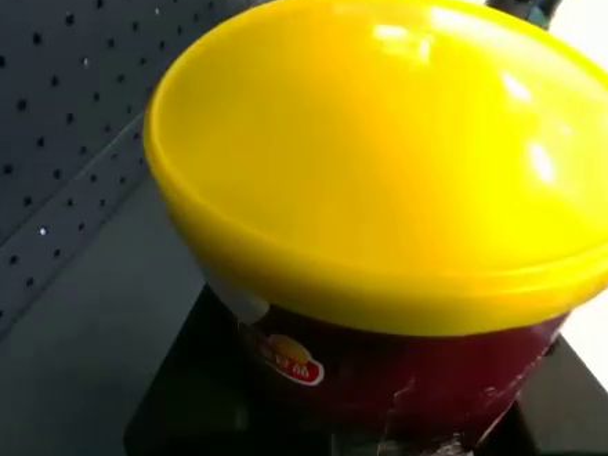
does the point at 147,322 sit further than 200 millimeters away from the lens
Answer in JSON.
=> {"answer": true}
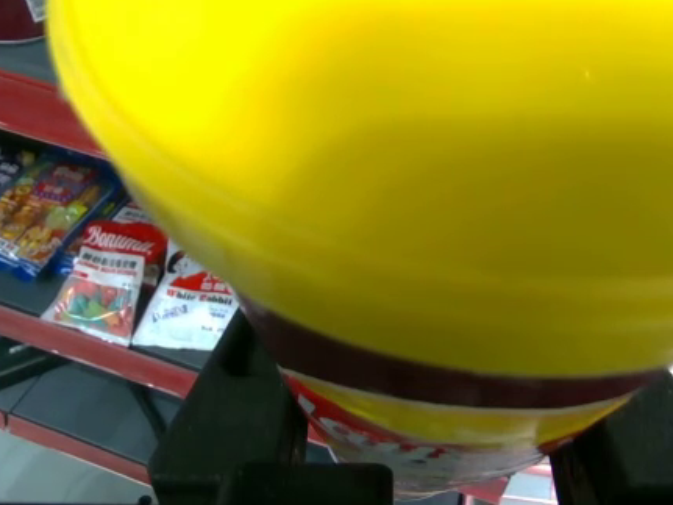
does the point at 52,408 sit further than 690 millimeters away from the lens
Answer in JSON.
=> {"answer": true}
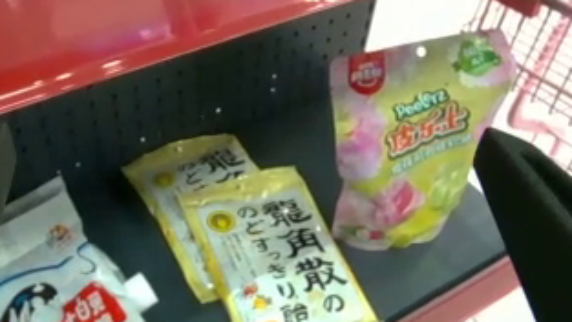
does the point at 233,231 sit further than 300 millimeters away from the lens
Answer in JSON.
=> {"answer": true}
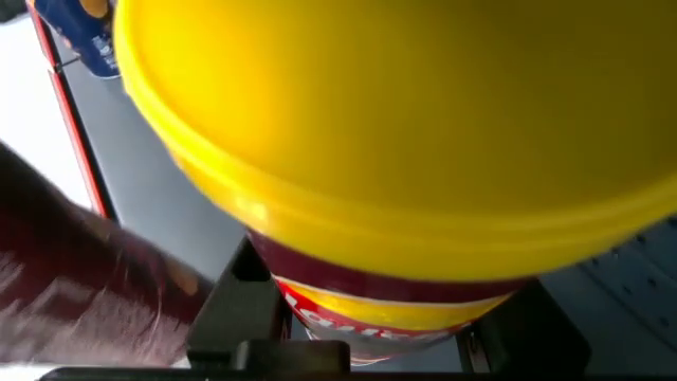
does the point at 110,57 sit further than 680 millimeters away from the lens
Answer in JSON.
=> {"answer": false}
